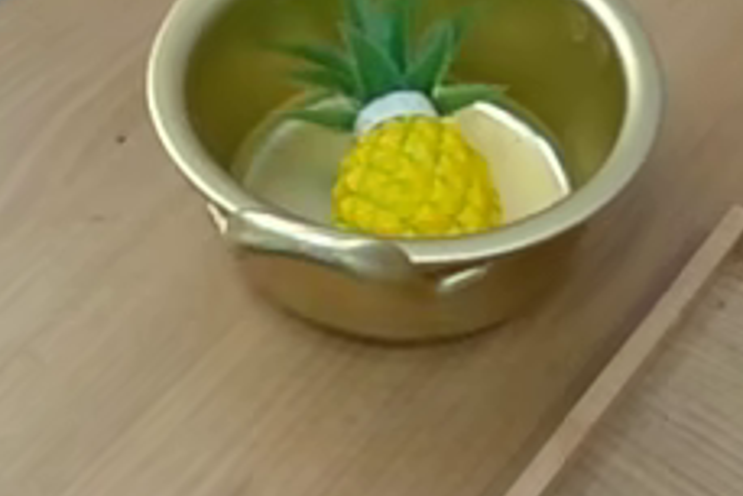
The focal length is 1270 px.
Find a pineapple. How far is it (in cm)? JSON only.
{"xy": [413, 176], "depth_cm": 39.7}
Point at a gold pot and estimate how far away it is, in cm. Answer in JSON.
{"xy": [549, 37], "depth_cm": 45.9}
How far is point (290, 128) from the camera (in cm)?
47.6
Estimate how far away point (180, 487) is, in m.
0.386
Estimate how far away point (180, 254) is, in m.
0.445
